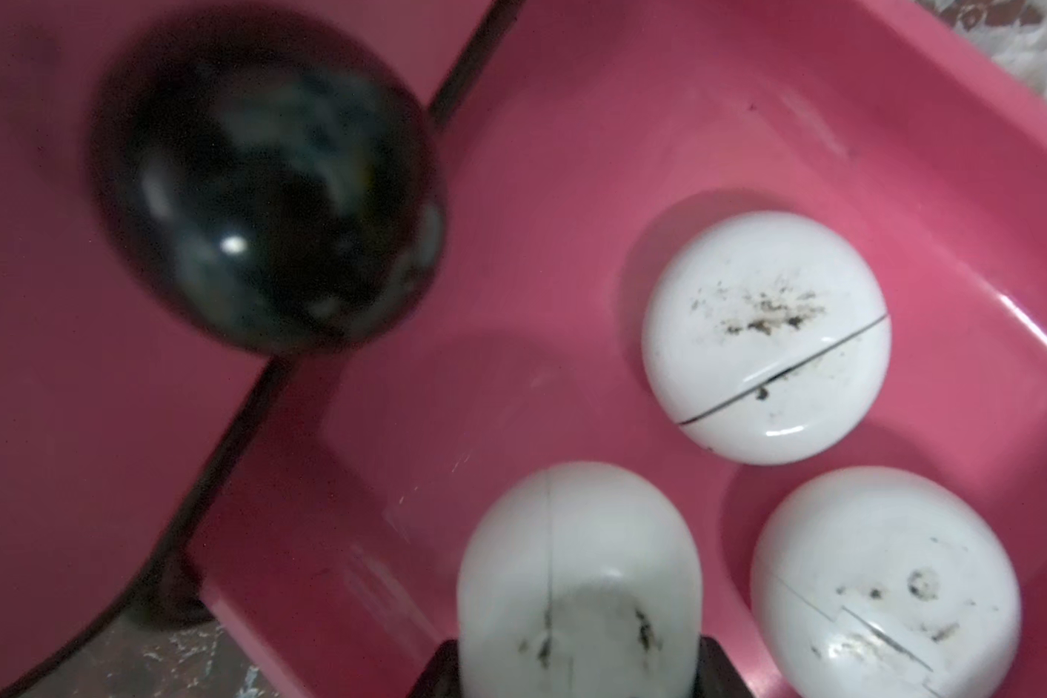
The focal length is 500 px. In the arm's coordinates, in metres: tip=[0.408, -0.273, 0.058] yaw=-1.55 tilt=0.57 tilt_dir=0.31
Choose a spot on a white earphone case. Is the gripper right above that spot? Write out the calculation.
White earphone case: pixel (580, 589)
Where the gripper would land: (576, 658)
Offset right in the image ≈ 0.005 m
Offset up in the image ≈ 0.020 m
Image right, in the arm's axes = (cos(yaw), sin(yaw)) = (cos(-1.55), sin(-1.55)) = (0.021, -1.000)
Image up, in the arm's axes = (-sin(yaw), cos(yaw)) = (1.000, 0.021)
Move = offset right × image right + offset up × image up = 0.005 × (0.021, -1.000) + 0.020 × (1.000, 0.021) = (0.020, -0.005) m
Target = tip + move = (0.408, -0.273) + (0.020, -0.005) = (0.428, -0.278) m
Distance to move = √(0.020² + (-0.005)²) = 0.021 m
Lined up (within 0.02 m)? 0.021 ≥ 0.02, so no
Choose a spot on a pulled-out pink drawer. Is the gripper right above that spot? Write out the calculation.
Pulled-out pink drawer: pixel (559, 164)
Where the gripper would land: (576, 658)
Offset right in the image ≈ -0.008 m
Offset up in the image ≈ 0.103 m
Image right, in the arm's axes = (cos(yaw), sin(yaw)) = (cos(-1.55), sin(-1.55)) = (0.021, -1.000)
Image up, in the arm's axes = (-sin(yaw), cos(yaw)) = (1.000, 0.021)
Move = offset right × image right + offset up × image up = -0.008 × (0.021, -1.000) + 0.103 × (1.000, 0.021) = (0.103, 0.010) m
Target = tip + move = (0.408, -0.273) + (0.103, 0.010) = (0.511, -0.263) m
Distance to move = √(0.103² + 0.010²) = 0.103 m
Lined up (within 0.02 m)? 0.103 ≥ 0.02, so no
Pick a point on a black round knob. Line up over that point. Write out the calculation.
Black round knob: pixel (267, 188)
Where the gripper would land: (576, 658)
Offset right in the image ≈ -0.014 m
Offset up in the image ≈ 0.060 m
Image right, in the arm's axes = (cos(yaw), sin(yaw)) = (cos(-1.55), sin(-1.55)) = (0.021, -1.000)
Image up, in the arm's axes = (-sin(yaw), cos(yaw)) = (1.000, 0.021)
Move = offset right × image right + offset up × image up = -0.014 × (0.021, -1.000) + 0.060 × (1.000, 0.021) = (0.060, 0.015) m
Target = tip + move = (0.408, -0.273) + (0.060, 0.015) = (0.468, -0.258) m
Distance to move = √(0.060² + 0.015²) = 0.062 m
Lined up to begin with (within 0.02 m)? 0.062 ≥ 0.02, so no
